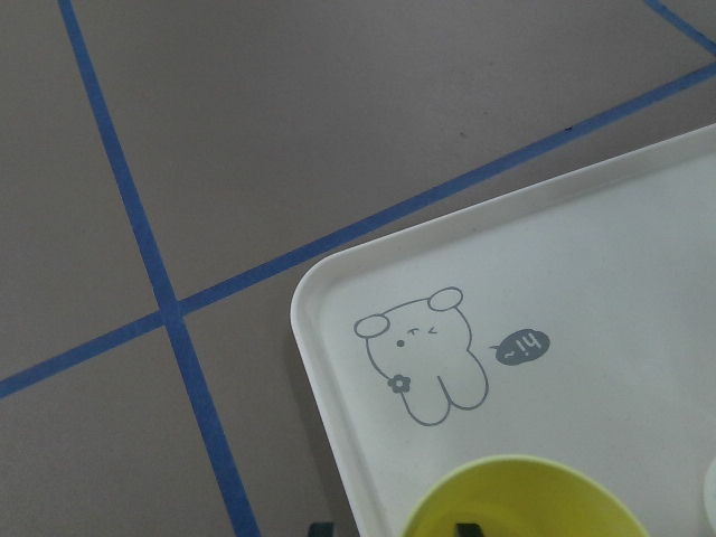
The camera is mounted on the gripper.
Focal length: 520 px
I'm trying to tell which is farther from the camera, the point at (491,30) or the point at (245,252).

point at (491,30)

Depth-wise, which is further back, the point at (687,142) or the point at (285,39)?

point at (285,39)

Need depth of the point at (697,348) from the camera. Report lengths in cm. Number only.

25.7

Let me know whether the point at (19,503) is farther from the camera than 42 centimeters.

no

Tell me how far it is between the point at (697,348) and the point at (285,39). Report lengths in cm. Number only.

33.6

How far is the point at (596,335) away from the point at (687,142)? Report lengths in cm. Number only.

15.1

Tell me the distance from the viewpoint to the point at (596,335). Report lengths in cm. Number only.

26.2

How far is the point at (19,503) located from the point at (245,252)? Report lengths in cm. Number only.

15.9

